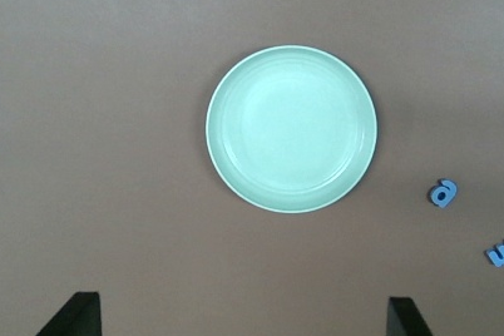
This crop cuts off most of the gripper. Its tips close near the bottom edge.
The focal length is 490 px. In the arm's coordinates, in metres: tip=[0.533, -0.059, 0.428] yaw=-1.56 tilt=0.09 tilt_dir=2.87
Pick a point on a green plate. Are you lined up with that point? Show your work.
Green plate: at (290, 124)
Spot straight below the gripper: (276, 128)
Error right in the picture ~ 0.017 m
Error up in the picture ~ 0.004 m
Picture right, in the arm's axes = (cos(yaw), sin(yaw)) = (cos(-1.56), sin(-1.56)) = (0.011, -1.000)
Picture up, in the arm's axes = (-sin(yaw), cos(yaw)) = (1.000, 0.011)
Move = error right * picture right + error up * picture up = 0.017 * (0.011, -1.000) + 0.004 * (1.000, 0.011) = (0.004, -0.017) m
Target = tip + move = (0.533, -0.059) + (0.004, -0.017) = (0.537, -0.076) m
Distance to move = sqrt(0.004**2 + (-0.017)**2) = 0.017 m
Lined up (within 0.02 m)? 0.017 < 0.02, so yes
